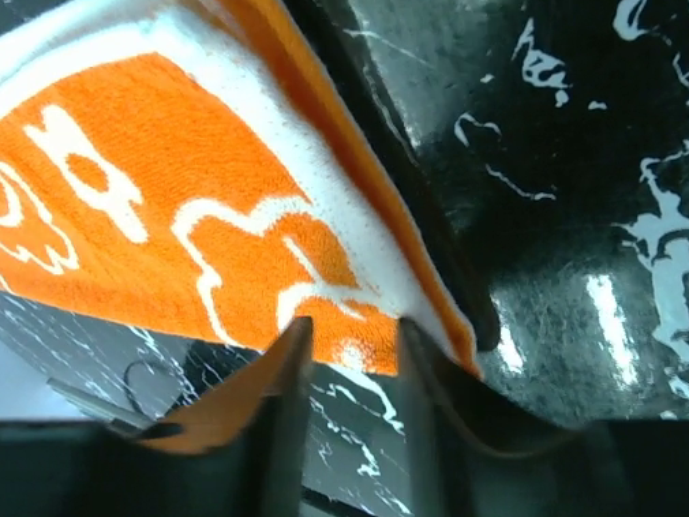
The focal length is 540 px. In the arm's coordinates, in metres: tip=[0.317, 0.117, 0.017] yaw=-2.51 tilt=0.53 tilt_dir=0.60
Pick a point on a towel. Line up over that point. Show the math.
Towel: at (150, 160)
Spot straight below the gripper: (353, 327)
Error right in the image ≈ -0.061 m
Error up in the image ≈ 0.035 m
Image right, in the arm's axes = (cos(yaw), sin(yaw)) = (cos(-2.51), sin(-2.51)) = (-0.807, -0.590)
Image up, in the arm's axes = (-sin(yaw), cos(yaw)) = (0.590, -0.807)
Move = error right × image right + error up × image up = -0.061 × (-0.807, -0.590) + 0.035 × (0.590, -0.807) = (0.070, 0.008) m
Target = tip + move = (0.317, 0.117) + (0.070, 0.008) = (0.387, 0.125) m
Length of the move = √(0.070² + 0.008²) = 0.070 m
Lined up to begin with (within 0.02 m)? 0.070 ≥ 0.02, so no
